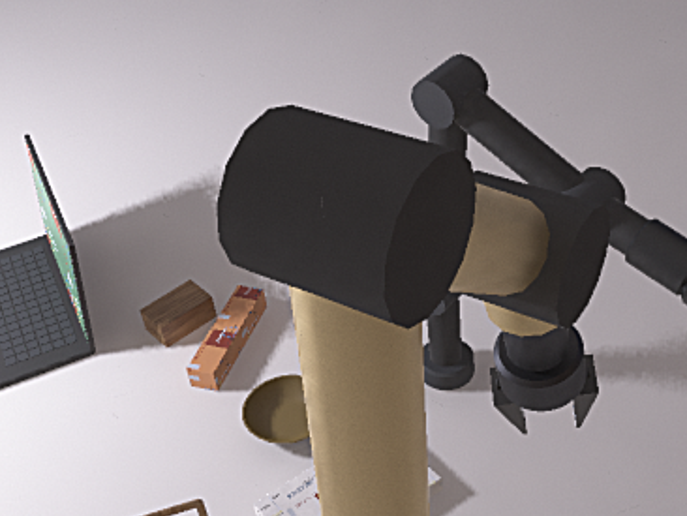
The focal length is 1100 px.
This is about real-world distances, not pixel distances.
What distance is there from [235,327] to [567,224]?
0.880 m

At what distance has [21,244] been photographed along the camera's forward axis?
1891 millimetres

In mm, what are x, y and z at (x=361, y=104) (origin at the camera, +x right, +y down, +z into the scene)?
(34, -296, 2133)

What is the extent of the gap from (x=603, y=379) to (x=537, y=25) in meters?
0.995

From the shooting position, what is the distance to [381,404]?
67.0cm

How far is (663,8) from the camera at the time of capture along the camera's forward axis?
2282 mm

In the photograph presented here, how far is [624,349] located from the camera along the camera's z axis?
1.571m

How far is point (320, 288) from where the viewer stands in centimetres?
60.3

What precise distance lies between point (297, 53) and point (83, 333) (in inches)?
34.10

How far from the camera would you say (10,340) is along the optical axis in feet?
5.605

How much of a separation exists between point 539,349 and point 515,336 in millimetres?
26

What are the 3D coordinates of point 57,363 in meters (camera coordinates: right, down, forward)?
(-0.434, 0.159, 1.660)

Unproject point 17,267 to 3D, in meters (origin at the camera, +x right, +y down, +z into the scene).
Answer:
(-0.546, 0.016, 1.844)

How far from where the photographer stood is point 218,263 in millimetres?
1815

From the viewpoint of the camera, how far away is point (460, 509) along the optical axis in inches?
54.79

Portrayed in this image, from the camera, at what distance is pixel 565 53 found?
2192 mm
